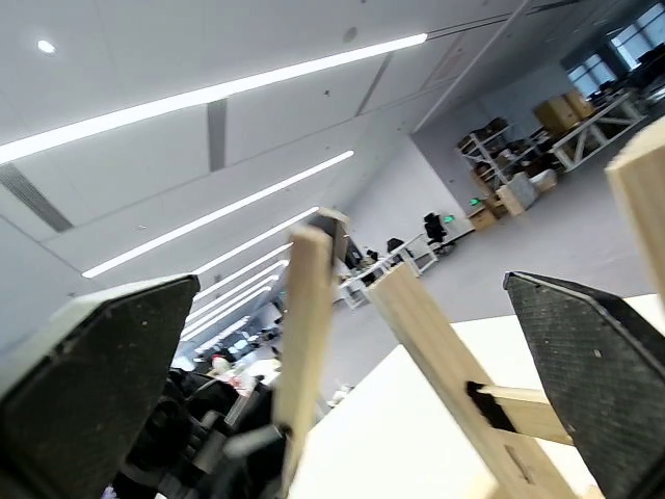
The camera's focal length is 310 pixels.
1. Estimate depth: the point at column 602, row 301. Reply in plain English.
2.4 inches, roughly.
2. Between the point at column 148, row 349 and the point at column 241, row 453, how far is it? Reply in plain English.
They're about 4.8 inches apart.
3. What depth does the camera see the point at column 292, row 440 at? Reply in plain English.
Looks like 6.5 inches.
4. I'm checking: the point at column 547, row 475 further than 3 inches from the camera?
Yes
